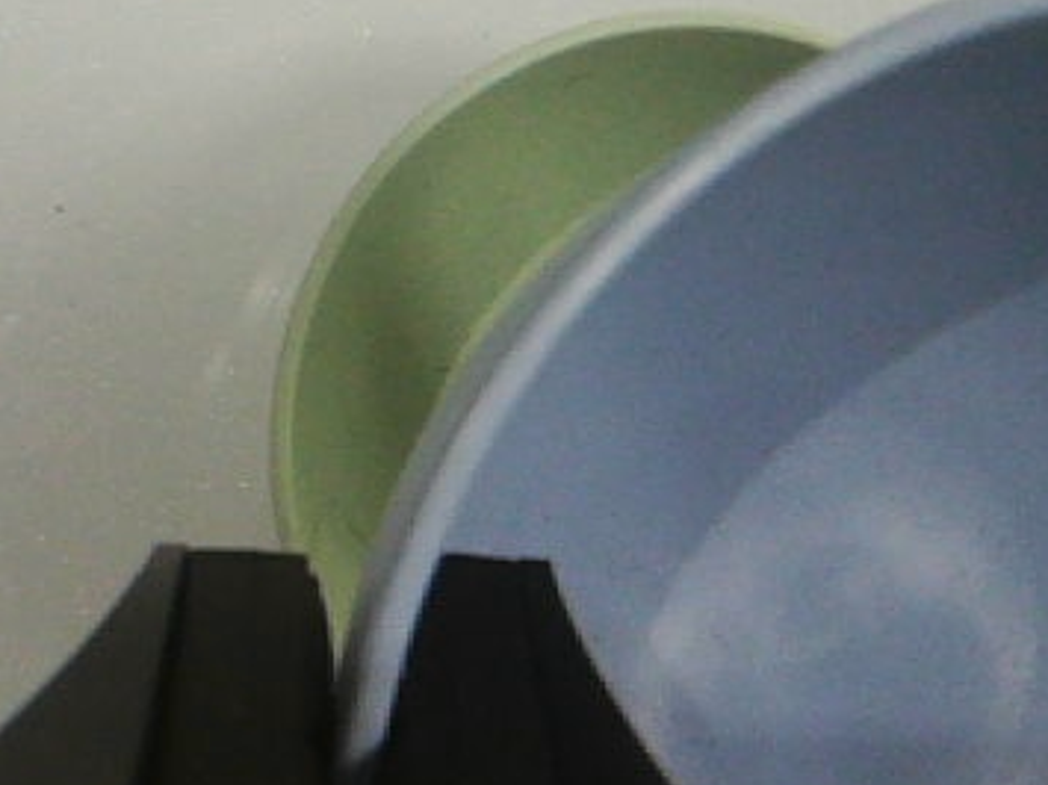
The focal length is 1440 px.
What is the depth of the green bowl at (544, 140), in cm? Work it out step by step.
True size ~ 9.2 cm
Opposite edges: (275, 496), (670, 18)
Size in the image = sqrt((670 - 275)**2 + (496 - 18)**2) = 620 px
Depth = focal length * true size / size in the image = 1440 * 9.2 / 620 = 21.4 cm
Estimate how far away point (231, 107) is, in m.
0.272
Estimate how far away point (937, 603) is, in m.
0.163
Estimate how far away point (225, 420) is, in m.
0.270
